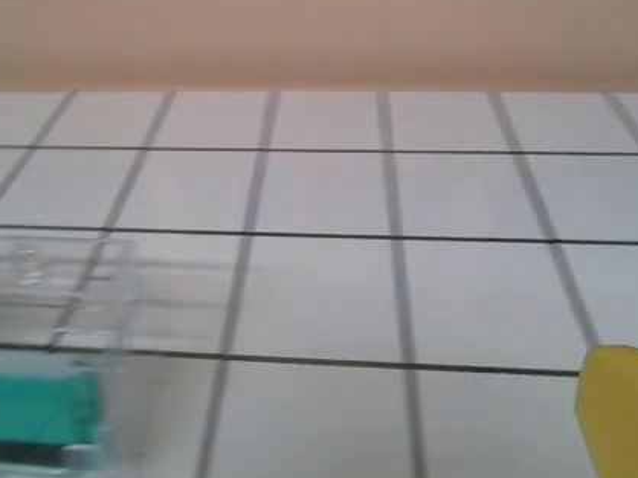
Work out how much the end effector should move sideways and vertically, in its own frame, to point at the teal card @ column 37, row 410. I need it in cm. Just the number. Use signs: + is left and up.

[+9.4, -12.3]

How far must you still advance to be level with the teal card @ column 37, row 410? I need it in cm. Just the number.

10.1

